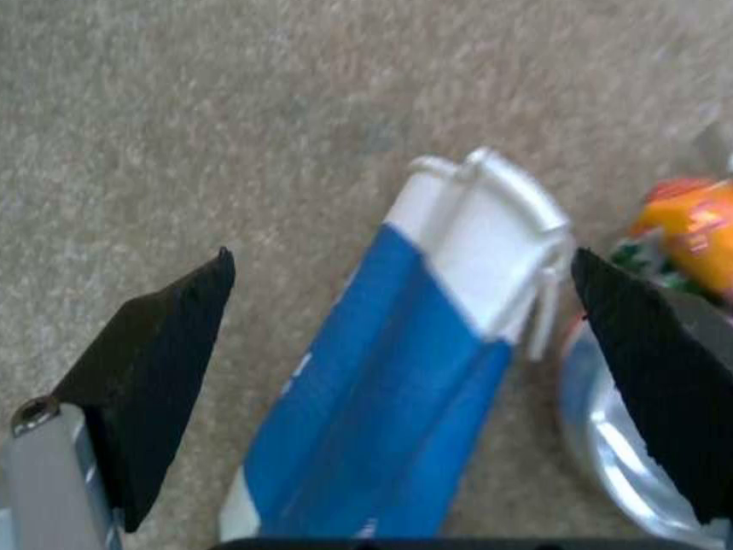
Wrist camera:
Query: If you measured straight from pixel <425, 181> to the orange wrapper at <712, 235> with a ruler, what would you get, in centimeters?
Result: Pixel <425, 181> and the orange wrapper at <712, 235> are 9.3 centimetres apart.
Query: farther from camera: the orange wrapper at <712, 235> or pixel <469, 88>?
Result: In terms of distance to the camera, between the orange wrapper at <712, 235> and pixel <469, 88> the larger belongs to pixel <469, 88>.
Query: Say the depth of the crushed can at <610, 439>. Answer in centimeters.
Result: The scene depth at the crushed can at <610, 439> is 12.7 centimetres.
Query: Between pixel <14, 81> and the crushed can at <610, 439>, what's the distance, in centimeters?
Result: As the crow flies, pixel <14, 81> to the crushed can at <610, 439> is 30.4 centimetres.
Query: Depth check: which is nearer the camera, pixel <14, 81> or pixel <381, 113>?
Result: Of pixel <14, 81> and pixel <381, 113>, the camera is closer to pixel <381, 113>.
